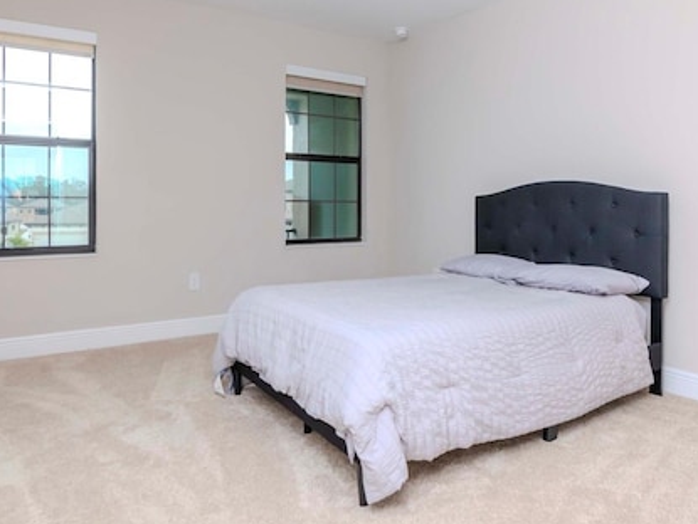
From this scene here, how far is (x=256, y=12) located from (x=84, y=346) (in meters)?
2.68

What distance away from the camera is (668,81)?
2.80 m

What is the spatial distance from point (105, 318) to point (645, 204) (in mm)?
3429

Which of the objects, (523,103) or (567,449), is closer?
(567,449)

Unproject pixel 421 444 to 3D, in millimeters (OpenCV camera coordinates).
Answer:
(245, 605, 1938)

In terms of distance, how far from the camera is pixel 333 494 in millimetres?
1966

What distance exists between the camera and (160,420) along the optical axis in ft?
8.59

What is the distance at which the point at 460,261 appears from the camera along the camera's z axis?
354cm

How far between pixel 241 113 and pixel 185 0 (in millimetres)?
875

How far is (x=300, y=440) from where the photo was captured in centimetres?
240

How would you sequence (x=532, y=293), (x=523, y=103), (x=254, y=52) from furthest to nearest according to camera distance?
(x=254, y=52), (x=523, y=103), (x=532, y=293)

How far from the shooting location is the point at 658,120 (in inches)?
113

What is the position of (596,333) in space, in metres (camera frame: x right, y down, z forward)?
(1.10, 0.31, 2.50)

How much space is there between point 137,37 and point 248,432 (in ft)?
9.33

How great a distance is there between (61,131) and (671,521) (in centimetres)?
384

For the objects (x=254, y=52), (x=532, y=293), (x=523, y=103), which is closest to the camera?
(x=532, y=293)

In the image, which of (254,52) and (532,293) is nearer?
(532,293)

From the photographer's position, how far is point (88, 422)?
2620 mm

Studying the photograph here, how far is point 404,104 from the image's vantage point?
188 inches

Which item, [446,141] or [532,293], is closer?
[532,293]

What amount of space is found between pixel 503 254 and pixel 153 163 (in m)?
2.50

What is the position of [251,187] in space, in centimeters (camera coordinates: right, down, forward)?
(-76, -59, 438)

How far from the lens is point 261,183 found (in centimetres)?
442
